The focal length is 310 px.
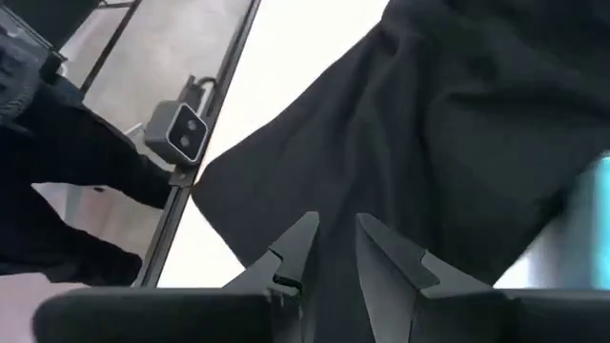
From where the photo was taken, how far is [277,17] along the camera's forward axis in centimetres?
38.8

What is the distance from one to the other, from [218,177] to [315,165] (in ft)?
0.307

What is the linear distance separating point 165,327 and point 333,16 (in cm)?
39.5

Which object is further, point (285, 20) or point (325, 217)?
point (285, 20)

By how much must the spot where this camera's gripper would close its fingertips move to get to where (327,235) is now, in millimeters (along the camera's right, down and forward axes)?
(5, 29, 122)

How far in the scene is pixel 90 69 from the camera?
1874mm

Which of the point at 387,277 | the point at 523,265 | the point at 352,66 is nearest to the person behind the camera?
the point at 387,277

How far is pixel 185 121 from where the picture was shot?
0.277 m

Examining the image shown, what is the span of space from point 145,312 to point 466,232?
213 millimetres

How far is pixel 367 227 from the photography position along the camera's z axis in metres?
0.093

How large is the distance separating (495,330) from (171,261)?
0.870 feet

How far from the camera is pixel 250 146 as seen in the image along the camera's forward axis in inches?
11.77

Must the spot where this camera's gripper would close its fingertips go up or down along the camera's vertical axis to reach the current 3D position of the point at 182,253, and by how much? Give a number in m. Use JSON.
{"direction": "down", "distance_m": 0.051}

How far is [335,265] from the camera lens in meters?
0.219

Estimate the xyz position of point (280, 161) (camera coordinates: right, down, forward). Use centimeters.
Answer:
(-2.3, -1.0, 28.1)

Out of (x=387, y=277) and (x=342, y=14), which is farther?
(x=342, y=14)

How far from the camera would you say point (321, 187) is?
10.00 inches

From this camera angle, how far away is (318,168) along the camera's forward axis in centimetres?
26.5

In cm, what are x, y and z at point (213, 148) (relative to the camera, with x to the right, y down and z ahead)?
(-9.3, -2.5, 30.9)

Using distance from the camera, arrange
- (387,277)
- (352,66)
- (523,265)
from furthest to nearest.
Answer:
(352,66)
(523,265)
(387,277)

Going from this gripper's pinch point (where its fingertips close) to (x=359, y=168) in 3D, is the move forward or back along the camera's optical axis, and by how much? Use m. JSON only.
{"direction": "forward", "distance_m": 0.142}

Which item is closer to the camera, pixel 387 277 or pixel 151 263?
pixel 387 277

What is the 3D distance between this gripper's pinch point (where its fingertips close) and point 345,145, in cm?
16.6

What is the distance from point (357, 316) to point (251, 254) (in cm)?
9.5

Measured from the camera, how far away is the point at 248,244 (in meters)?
0.251

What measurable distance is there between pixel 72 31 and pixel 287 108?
2393 millimetres

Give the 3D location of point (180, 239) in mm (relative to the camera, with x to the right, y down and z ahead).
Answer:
(-110, 58, 269)
